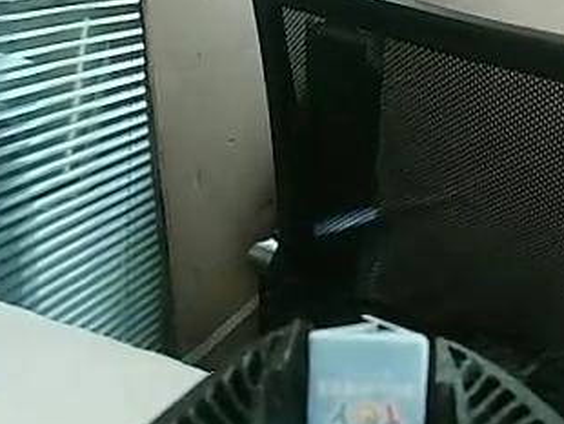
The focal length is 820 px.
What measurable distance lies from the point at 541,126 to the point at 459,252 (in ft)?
0.499

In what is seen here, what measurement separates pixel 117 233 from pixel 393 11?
75.8 cm

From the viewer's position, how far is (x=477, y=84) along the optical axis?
615mm

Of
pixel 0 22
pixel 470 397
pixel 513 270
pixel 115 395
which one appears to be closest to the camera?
pixel 470 397

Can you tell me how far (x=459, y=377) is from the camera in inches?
4.76

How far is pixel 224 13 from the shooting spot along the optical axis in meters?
1.194

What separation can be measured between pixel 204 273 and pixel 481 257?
0.680 metres

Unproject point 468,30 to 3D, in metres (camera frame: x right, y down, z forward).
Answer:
(0.128, -0.126, 0.556)

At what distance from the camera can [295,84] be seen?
70.6 centimetres

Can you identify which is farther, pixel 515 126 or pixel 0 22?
pixel 0 22

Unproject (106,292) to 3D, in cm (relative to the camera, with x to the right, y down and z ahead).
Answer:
(-25.4, 11.8, 125.7)

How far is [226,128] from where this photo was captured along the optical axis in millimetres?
1279

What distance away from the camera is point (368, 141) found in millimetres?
699

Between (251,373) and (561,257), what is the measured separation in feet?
1.921

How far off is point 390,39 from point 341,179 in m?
0.166

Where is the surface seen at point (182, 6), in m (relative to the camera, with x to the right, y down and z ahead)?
(-0.126, -0.266, 1.100)

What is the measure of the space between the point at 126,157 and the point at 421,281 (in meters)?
0.607

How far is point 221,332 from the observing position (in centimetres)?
139.0

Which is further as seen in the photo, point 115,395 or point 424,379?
point 115,395

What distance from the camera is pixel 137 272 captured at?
1308mm

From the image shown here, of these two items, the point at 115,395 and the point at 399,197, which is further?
the point at 399,197

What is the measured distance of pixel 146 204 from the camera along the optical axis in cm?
128.7

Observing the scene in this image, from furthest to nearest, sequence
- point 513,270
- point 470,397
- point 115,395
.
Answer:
1. point 513,270
2. point 115,395
3. point 470,397
